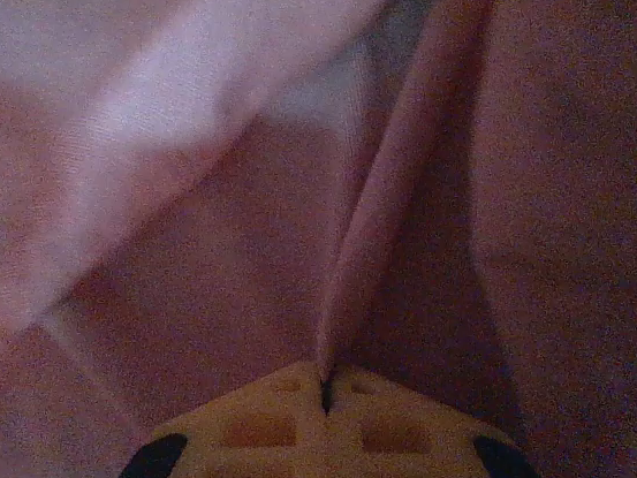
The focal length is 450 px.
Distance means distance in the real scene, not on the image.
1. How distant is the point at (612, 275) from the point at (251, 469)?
3.1 in
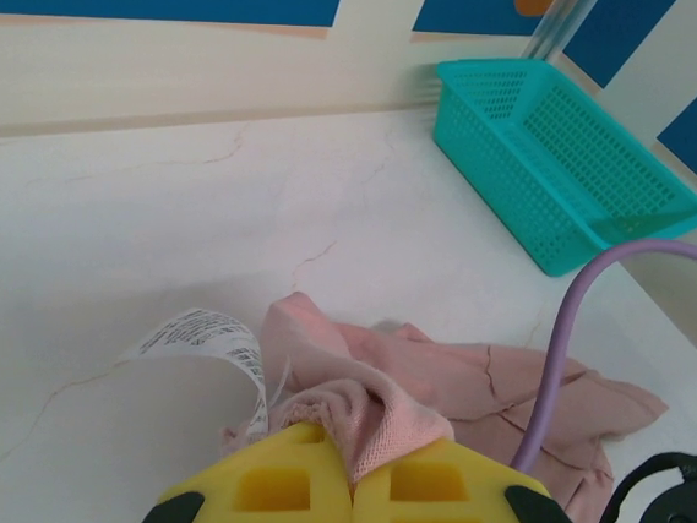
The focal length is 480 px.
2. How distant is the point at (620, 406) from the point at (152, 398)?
17.8 in
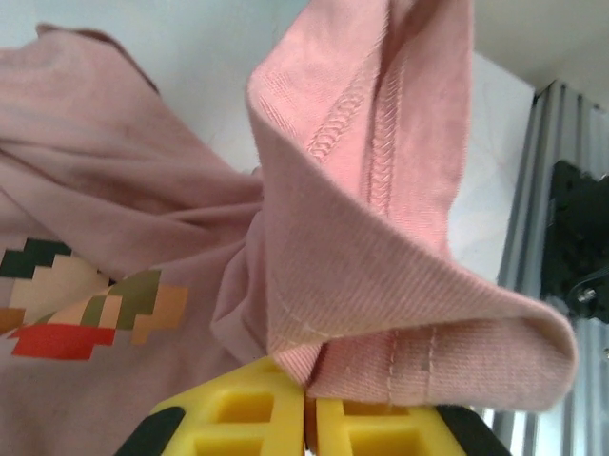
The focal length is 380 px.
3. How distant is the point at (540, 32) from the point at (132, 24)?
21.7 in
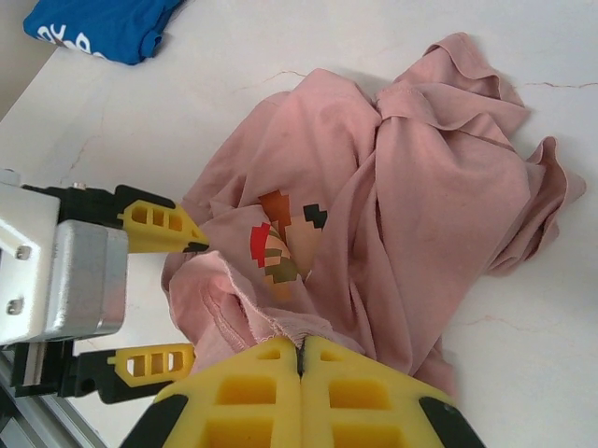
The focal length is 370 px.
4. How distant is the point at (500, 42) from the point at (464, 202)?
7.5 in
